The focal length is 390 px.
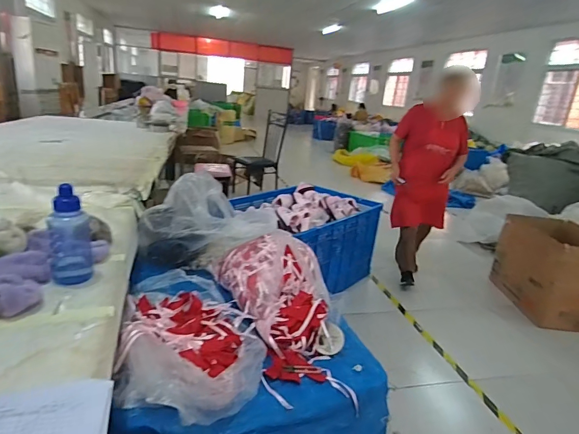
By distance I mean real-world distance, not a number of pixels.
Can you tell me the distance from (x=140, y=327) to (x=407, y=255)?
1985mm

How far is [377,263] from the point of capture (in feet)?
8.540

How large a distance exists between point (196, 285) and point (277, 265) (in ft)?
0.845

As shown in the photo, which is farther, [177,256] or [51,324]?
[177,256]

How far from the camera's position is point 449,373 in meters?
1.854

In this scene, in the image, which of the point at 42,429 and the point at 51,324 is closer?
the point at 42,429

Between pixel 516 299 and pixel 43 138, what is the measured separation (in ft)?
10.102

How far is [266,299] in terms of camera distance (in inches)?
44.44

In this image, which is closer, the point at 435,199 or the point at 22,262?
the point at 22,262

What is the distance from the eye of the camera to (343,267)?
7.541 feet

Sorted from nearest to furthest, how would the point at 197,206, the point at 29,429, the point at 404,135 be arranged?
the point at 29,429 < the point at 197,206 < the point at 404,135

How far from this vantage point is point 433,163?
2376mm

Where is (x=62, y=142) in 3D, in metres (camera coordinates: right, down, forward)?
(-1.312, -0.429, 2.249)

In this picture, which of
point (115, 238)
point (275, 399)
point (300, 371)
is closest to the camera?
point (275, 399)

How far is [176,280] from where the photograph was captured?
1201 millimetres

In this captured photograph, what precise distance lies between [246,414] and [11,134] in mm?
2288

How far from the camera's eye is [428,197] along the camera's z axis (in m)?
2.480

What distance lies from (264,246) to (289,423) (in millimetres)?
578

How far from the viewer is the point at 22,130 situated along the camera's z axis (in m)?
2.405

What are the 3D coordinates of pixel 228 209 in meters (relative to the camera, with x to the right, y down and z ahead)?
(-0.244, -0.032, 1.553)

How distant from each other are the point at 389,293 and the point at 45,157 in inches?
82.68

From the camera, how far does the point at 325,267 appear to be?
7.026ft

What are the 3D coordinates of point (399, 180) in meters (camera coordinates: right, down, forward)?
(0.707, -0.237, 2.488)
